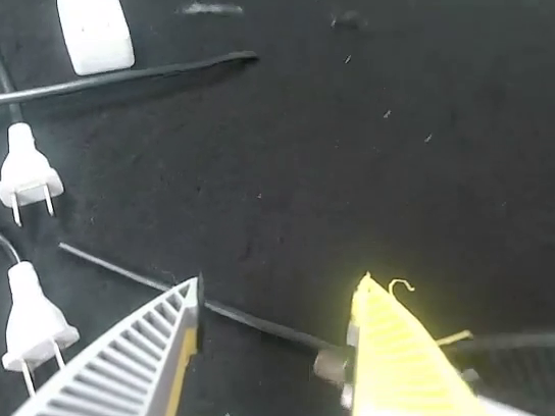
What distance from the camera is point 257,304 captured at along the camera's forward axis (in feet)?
0.616

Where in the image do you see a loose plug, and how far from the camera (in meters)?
(27, 177), 0.186 meters

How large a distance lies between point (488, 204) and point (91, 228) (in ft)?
0.588

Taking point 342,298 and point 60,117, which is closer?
point 342,298

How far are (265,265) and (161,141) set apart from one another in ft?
0.260

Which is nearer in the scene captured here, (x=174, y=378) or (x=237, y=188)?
(x=174, y=378)

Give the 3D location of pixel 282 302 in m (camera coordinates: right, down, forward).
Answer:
(0.002, 0.038, 0.189)

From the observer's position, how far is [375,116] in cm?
24.1

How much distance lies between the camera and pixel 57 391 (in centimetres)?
7.9

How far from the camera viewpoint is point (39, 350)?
0.162m

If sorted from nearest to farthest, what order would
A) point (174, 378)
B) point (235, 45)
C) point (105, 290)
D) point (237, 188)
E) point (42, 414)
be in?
point (42, 414) → point (174, 378) → point (105, 290) → point (237, 188) → point (235, 45)

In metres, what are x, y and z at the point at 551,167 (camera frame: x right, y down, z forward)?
(0.133, -0.020, 0.237)

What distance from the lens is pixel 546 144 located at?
244mm

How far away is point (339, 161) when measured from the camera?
226 mm

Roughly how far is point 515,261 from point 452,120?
0.255 feet

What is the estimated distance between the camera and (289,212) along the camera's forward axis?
0.686 ft

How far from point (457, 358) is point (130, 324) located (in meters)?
0.089

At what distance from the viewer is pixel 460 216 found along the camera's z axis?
0.715 feet

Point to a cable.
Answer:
(261, 323)
